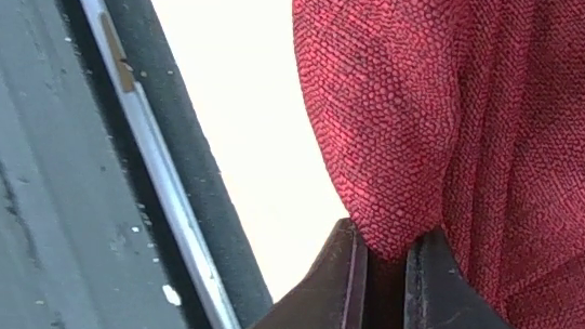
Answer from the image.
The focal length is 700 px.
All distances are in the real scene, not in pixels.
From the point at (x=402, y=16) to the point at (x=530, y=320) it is 78mm.
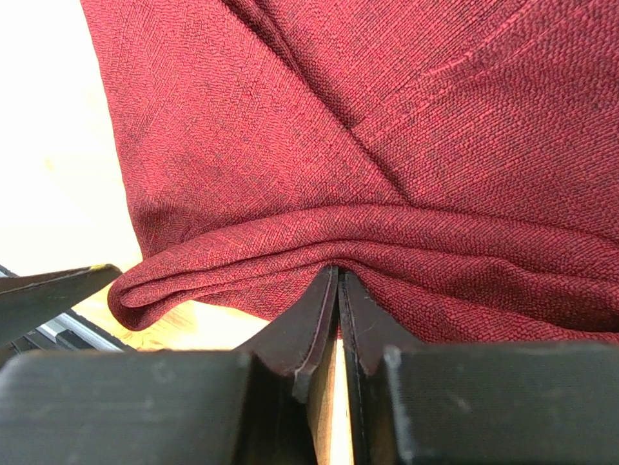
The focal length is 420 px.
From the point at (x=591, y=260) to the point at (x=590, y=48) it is 52mm.
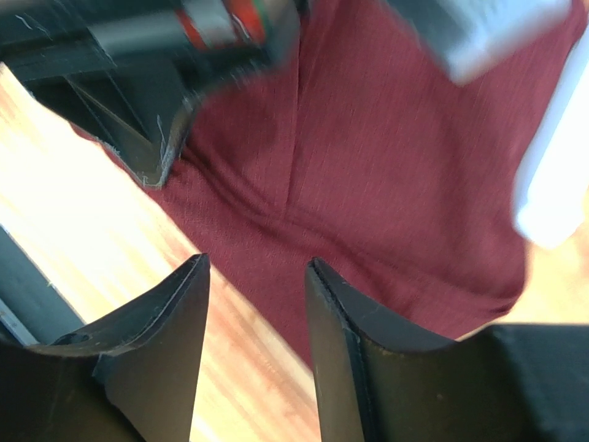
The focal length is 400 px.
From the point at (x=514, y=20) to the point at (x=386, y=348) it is 79mm.
